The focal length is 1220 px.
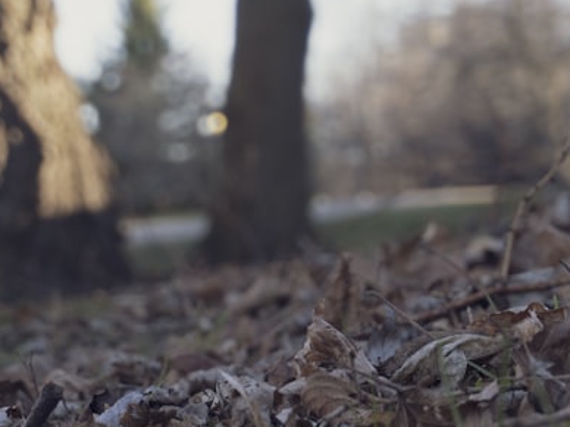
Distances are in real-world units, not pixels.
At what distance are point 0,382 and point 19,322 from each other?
2232 millimetres

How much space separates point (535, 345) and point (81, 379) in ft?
3.73

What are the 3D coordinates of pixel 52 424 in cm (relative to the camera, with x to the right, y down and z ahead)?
(-46, 42, 240)

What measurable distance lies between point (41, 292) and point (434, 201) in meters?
11.9

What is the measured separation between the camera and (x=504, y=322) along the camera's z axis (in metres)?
2.54

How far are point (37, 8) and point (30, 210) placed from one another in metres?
1.30

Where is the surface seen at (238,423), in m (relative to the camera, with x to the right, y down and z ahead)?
(-0.09, 0.39, 2.25)

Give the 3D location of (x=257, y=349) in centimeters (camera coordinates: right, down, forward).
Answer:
(-8, 38, 342)

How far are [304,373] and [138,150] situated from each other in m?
29.0

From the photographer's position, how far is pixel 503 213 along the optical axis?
779cm

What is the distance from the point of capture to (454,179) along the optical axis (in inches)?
402

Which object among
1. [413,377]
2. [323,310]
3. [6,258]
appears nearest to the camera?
[413,377]

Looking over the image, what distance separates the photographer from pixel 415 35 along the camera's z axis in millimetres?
49240

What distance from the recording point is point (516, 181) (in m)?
8.05

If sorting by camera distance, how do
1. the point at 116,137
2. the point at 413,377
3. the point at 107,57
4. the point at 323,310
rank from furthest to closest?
the point at 107,57 > the point at 116,137 > the point at 323,310 > the point at 413,377

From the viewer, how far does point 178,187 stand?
66.7 ft

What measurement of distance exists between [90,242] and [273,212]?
2.38 m

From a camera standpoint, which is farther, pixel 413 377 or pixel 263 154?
pixel 263 154

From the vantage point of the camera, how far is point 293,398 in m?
2.32

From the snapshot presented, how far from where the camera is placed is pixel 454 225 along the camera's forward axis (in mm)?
9188

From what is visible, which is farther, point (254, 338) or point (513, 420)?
point (254, 338)

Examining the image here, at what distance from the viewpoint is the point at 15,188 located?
7007 mm
